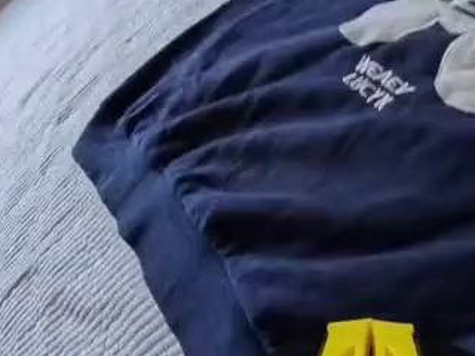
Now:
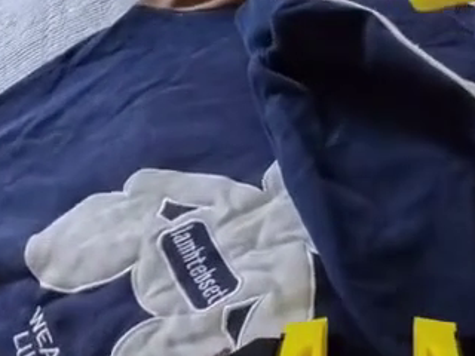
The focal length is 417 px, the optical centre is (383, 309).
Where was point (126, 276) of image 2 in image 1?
[436, 23]
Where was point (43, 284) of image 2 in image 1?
[364, 42]
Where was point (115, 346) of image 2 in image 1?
[444, 53]
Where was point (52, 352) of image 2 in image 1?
[385, 75]
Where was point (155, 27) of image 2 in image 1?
out of view
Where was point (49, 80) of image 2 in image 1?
out of view
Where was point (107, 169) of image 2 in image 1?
out of view
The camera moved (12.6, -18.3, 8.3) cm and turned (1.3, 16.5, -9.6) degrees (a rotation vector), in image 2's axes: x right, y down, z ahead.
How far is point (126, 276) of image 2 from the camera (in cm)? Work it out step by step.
Match in image 1: (436, 23)
Lens distortion: too large to triangulate
Depth ≈ 18.9 cm
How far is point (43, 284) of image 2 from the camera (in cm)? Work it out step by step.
Match in image 1: (364, 42)
Lens distortion: too large to triangulate
Depth ≈ 18.3 cm
